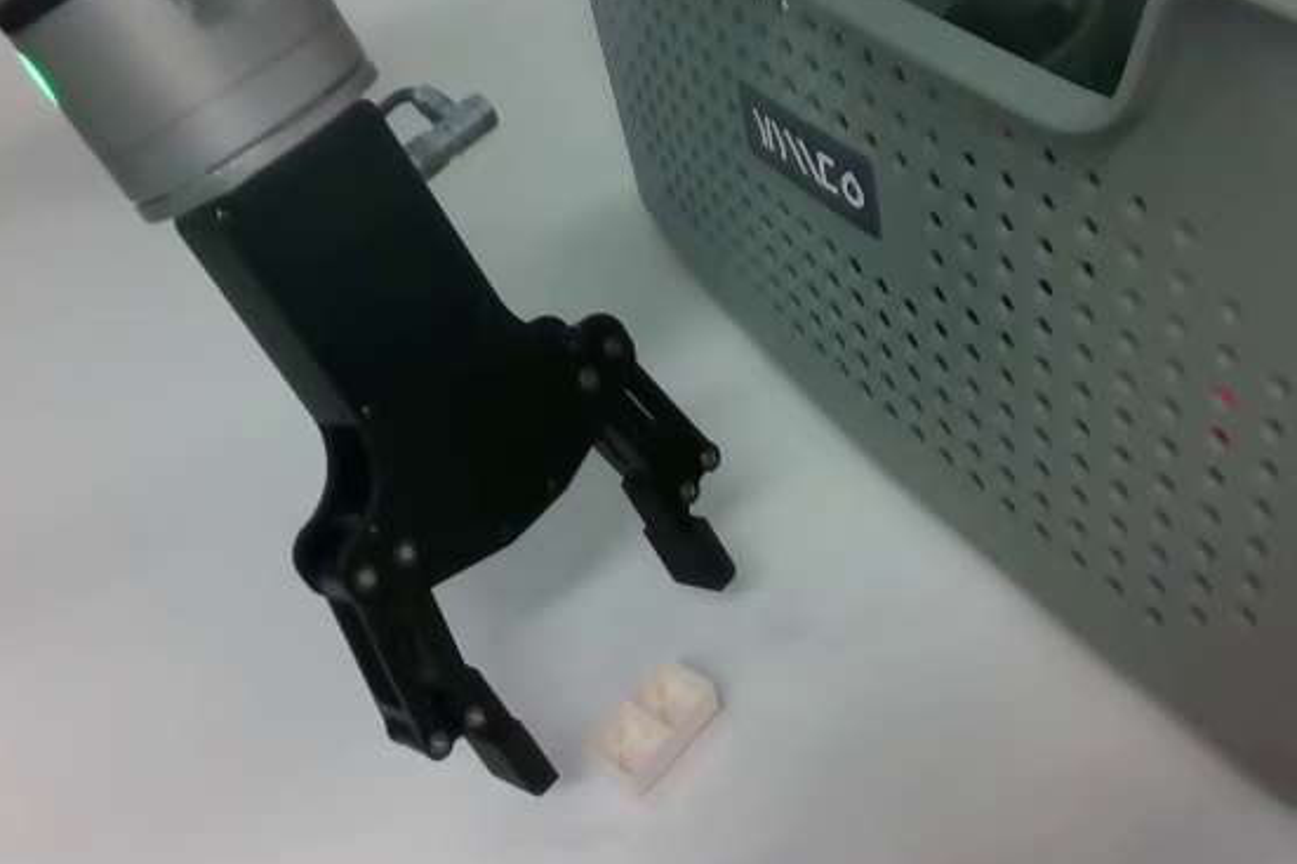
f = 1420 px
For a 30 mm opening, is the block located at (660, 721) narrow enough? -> yes
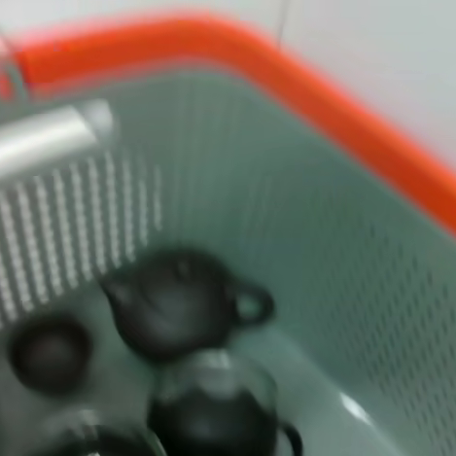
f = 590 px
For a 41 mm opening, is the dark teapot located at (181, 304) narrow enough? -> no
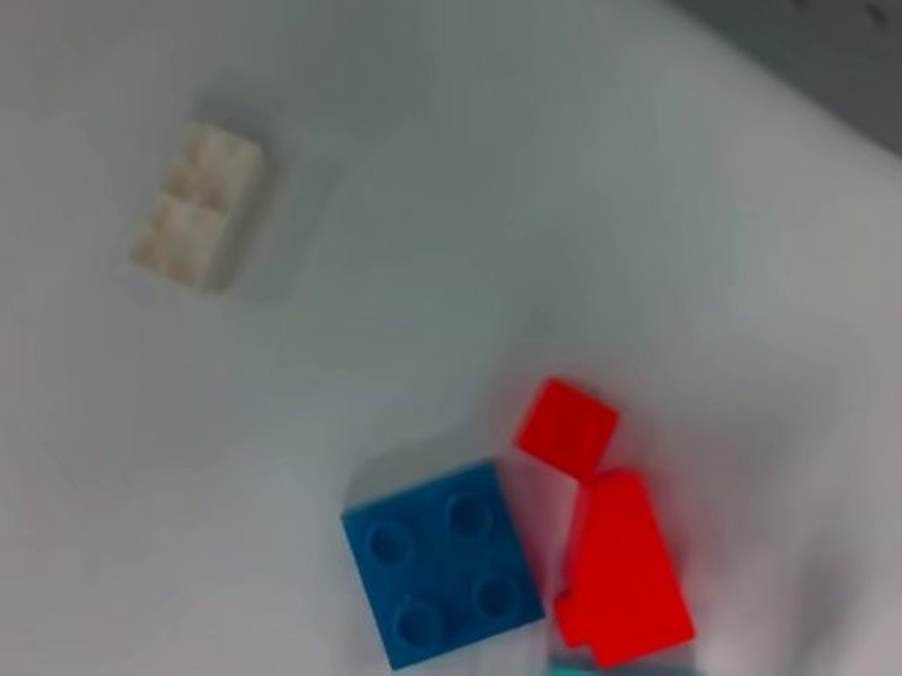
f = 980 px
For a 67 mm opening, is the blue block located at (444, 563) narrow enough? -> yes
